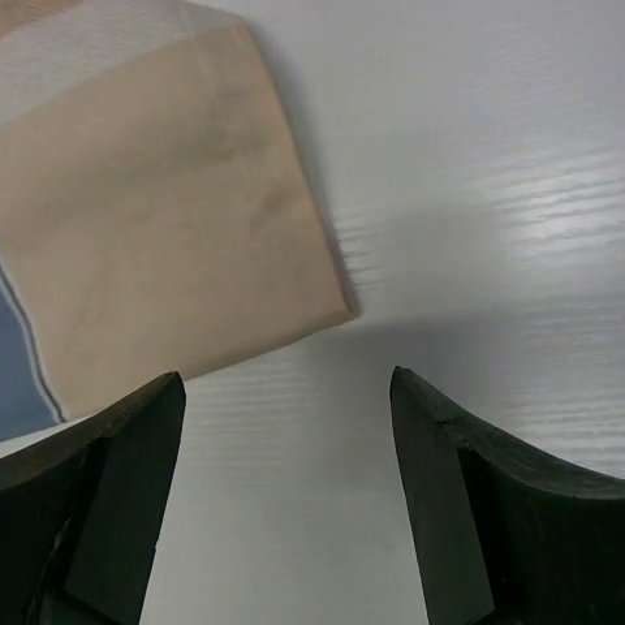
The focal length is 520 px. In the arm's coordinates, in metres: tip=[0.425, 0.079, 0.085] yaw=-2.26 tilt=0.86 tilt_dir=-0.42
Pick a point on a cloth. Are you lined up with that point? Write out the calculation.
Cloth: at (103, 227)
Going straight down, the gripper lands at: (330, 359)
Gap right in the image ~ -0.095 m
Gap up in the image ~ 0.054 m
Image right, in the arm's axes = (cos(yaw), sin(yaw)) = (cos(-2.26), sin(-2.26)) = (-0.636, -0.772)
Image up, in the arm's axes = (-sin(yaw), cos(yaw)) = (0.772, -0.636)
Move = gap right * image right + gap up * image up = -0.095 * (-0.636, -0.772) + 0.054 * (0.772, -0.636) = (0.102, 0.039) m
Goal = tip + move = (0.425, 0.079) + (0.102, 0.039) = (0.527, 0.118) m
Length of the move = sqrt(0.102**2 + 0.039**2) = 0.109 m
Lined up (within 0.02 m)? 0.109 >= 0.02, so no
